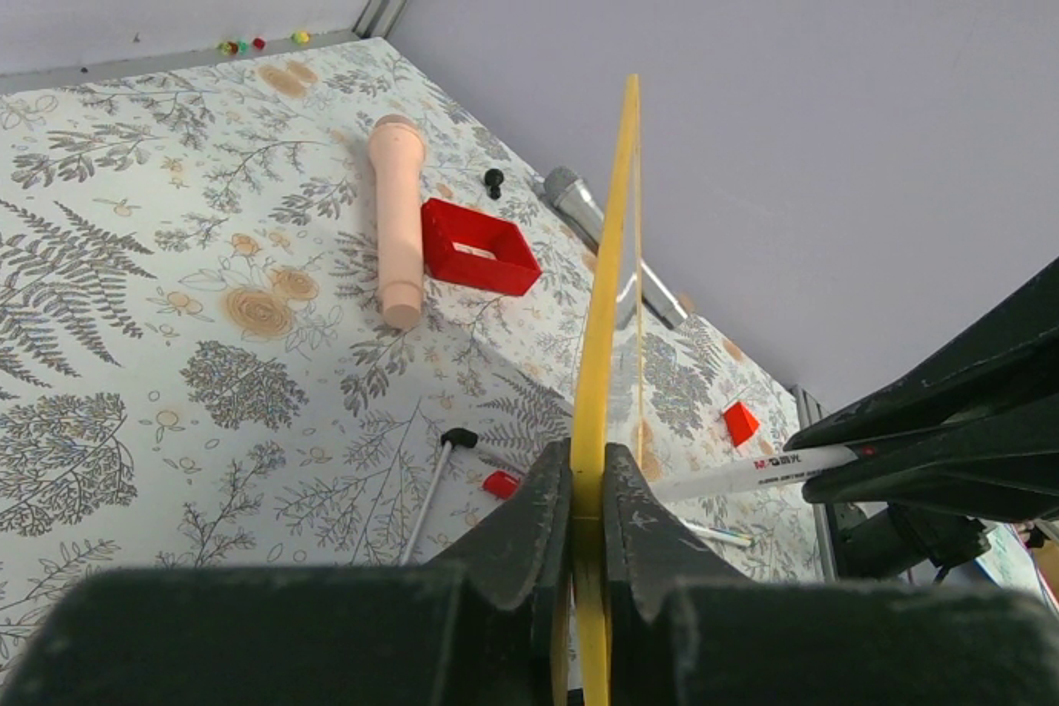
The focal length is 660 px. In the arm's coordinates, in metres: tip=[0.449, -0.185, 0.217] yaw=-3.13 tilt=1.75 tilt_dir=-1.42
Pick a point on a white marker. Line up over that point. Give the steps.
White marker: pixel (748, 475)
Spot straight below the gripper: below the image
Gap right in the image ≈ 0.065 m
Gap up in the image ≈ 0.037 m
Image right, in the arm's axes = (cos(yaw), sin(yaw)) = (cos(-3.13), sin(-3.13)) = (-1.000, -0.012)
Image up, in the arm's axes = (-sin(yaw), cos(yaw)) = (0.012, -1.000)
Move = gap right × image right + gap up × image up = 0.065 × (-1.000, -0.012) + 0.037 × (0.012, -1.000) = (-0.065, -0.038) m
Target = tip + move = (0.449, -0.185) + (-0.065, -0.038) = (0.384, -0.223) m
Length of the move = √((-0.065)² + (-0.038)²) = 0.075 m
Lined up before moving (within 0.02 m)? 0.075 ≥ 0.02, so no
